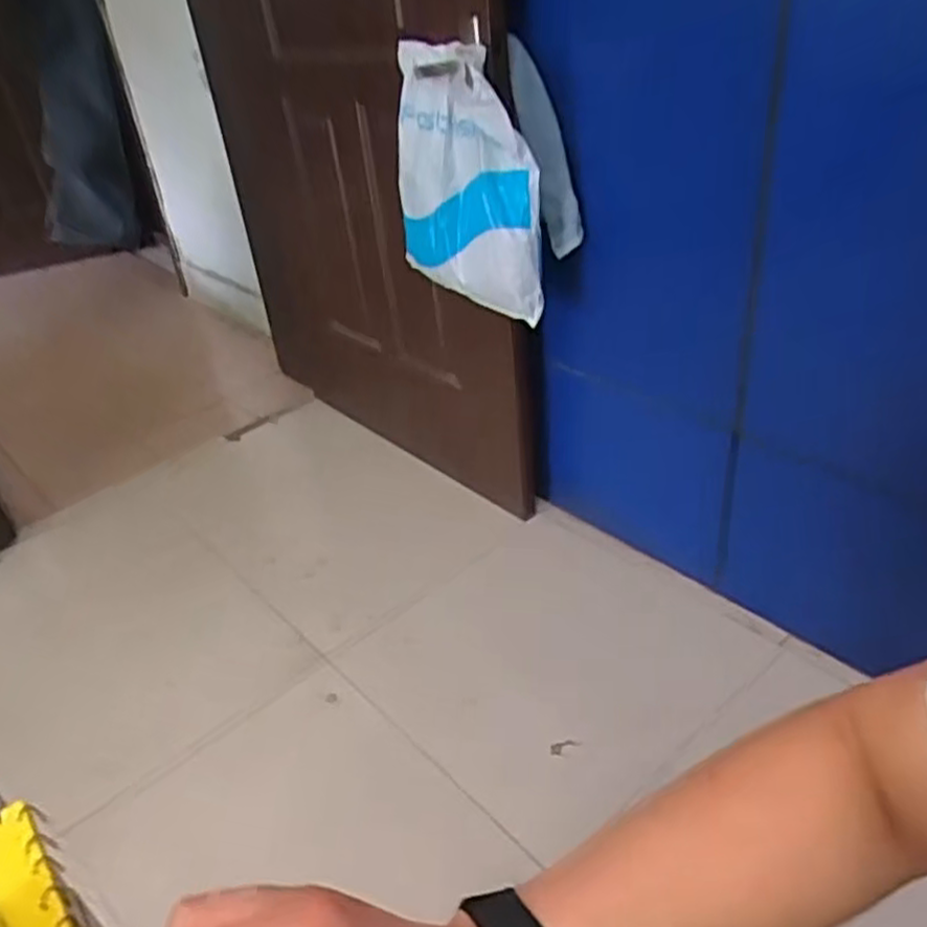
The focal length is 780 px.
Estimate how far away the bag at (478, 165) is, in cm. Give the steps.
Edge pixels: (473, 42), (482, 307)
Actual size ≈ 35.4 cm
Size in pixels = √((482 - 473)² + (307 - 42)²) = 265 px
Depth = focal length · actual size / size in pixels = 780 · 35.4 / 265 = 104.2 cm
